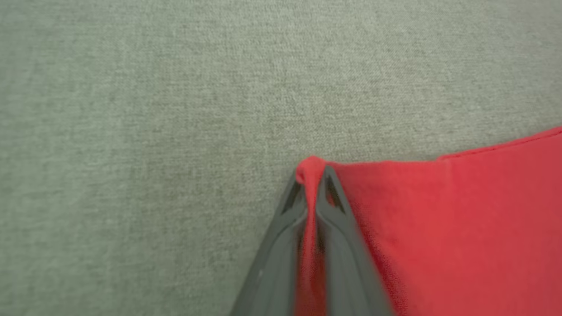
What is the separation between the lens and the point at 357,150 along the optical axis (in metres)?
0.093

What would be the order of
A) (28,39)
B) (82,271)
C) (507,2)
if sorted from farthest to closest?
(507,2)
(28,39)
(82,271)

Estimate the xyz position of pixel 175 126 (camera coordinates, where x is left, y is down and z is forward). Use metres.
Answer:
(0.034, -0.010, 0.092)

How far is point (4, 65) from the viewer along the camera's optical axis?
0.096 metres

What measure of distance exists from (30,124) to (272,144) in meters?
0.075

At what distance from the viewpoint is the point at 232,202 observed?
0.085 m

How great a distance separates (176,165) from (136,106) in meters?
0.025

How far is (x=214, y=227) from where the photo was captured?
8.2 cm

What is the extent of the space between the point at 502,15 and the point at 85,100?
0.624ft

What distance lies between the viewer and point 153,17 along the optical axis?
107mm

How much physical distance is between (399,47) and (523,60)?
0.213ft

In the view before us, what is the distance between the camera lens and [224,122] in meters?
0.093

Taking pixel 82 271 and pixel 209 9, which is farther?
pixel 209 9

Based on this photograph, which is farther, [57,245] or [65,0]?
[65,0]

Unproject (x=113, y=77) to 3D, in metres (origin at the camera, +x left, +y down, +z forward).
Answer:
(0.057, -0.027, 0.096)

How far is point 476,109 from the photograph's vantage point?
4.01 inches

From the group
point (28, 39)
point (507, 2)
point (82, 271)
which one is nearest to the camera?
point (82, 271)

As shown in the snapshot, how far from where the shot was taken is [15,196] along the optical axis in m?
0.083

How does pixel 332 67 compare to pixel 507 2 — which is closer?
pixel 332 67

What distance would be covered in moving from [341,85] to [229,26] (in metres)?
0.050

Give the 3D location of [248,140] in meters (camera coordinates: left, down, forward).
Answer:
(0.011, -0.006, 0.091)

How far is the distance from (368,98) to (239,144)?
0.050 metres

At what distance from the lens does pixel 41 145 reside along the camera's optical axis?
8.8 cm
